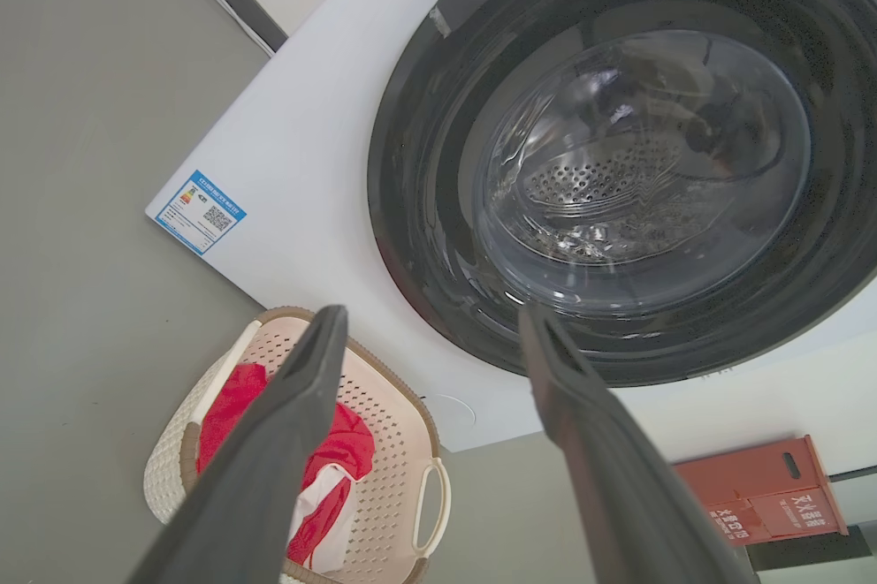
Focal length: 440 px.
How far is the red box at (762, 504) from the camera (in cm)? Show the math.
Physical size ≈ 28.4 cm
Edge pixels: (749, 447), (771, 541)
Apparent size = √((771 - 749)² + (541 - 447)²) = 97 px
Depth = focal length × physical size / apparent size = 440 × 28.4 / 97 = 128.8 cm
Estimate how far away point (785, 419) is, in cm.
119.4
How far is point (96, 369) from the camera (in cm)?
43.6
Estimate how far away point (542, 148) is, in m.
0.428
